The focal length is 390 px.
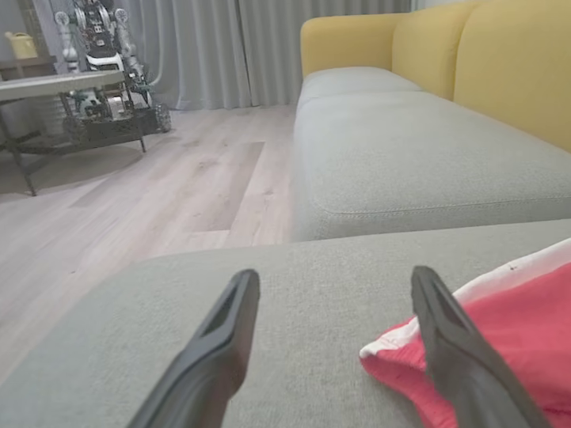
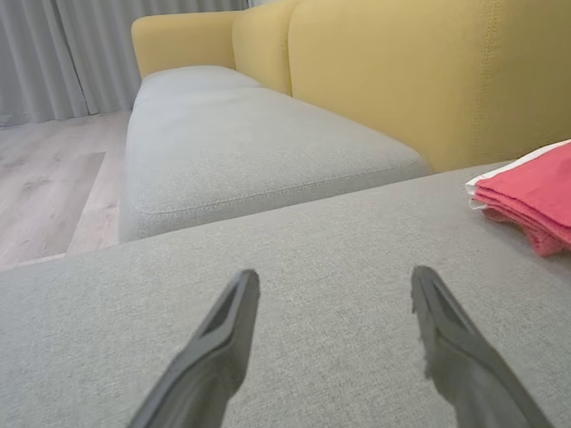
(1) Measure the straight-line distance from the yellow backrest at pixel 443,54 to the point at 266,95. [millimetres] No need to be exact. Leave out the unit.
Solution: 686
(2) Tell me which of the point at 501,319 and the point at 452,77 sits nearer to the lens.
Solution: point at 501,319
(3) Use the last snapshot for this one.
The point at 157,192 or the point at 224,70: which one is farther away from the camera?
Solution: point at 224,70
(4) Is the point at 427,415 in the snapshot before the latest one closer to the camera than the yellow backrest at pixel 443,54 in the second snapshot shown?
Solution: yes
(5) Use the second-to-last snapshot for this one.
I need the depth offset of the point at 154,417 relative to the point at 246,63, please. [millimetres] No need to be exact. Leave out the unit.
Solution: -3623
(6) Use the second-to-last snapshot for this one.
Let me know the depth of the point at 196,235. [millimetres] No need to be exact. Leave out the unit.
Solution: 1334
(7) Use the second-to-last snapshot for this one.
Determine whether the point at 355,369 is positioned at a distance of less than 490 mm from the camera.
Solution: yes
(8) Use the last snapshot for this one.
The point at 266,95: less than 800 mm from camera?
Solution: no
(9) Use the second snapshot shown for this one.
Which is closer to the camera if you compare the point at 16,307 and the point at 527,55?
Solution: point at 16,307
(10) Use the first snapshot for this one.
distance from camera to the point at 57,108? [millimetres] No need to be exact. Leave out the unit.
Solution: 2999
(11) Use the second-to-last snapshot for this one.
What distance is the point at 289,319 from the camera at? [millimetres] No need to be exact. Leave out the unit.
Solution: 309
